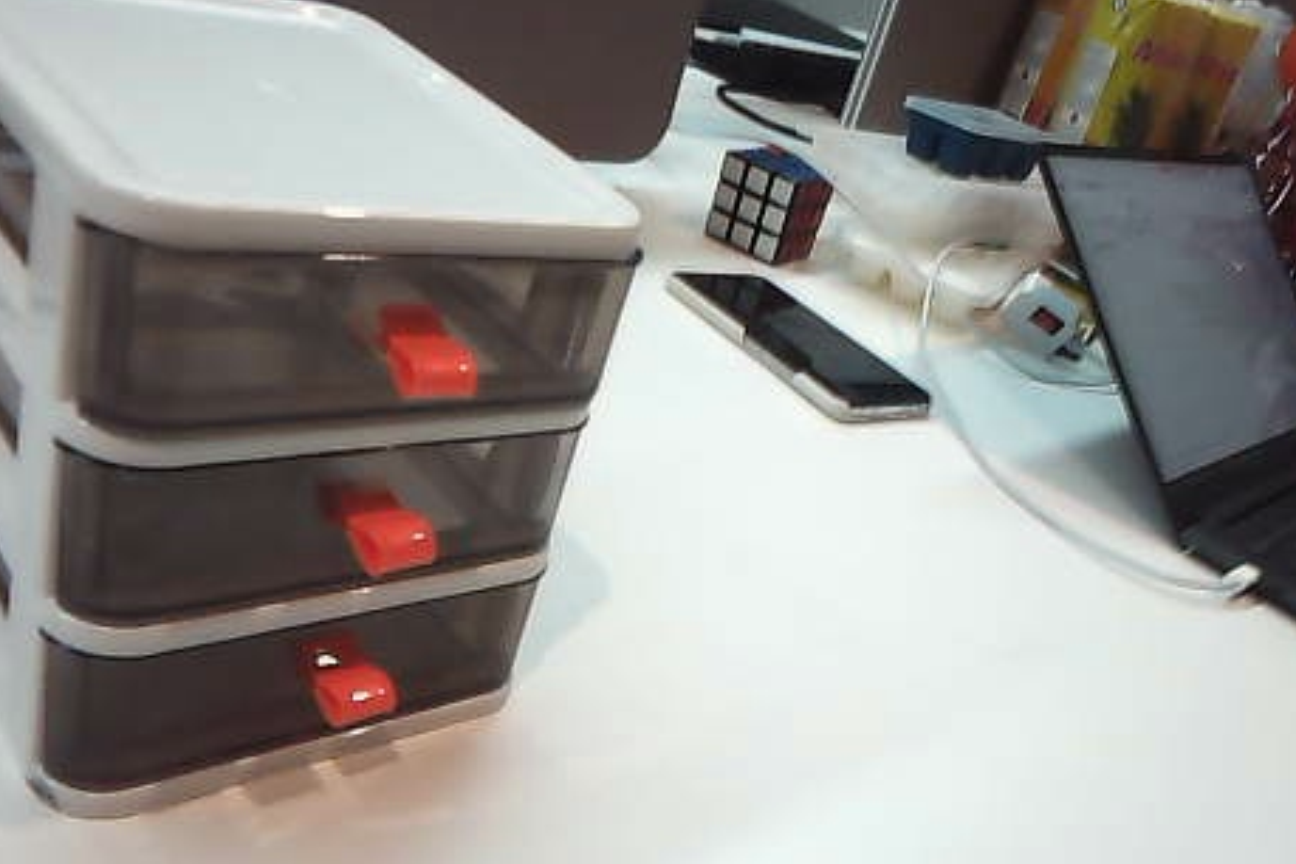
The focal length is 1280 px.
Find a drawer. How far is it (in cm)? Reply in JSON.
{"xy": [193, 337], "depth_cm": 25.9}
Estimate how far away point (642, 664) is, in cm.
42.9
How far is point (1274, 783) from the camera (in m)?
0.488
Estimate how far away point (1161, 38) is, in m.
0.975
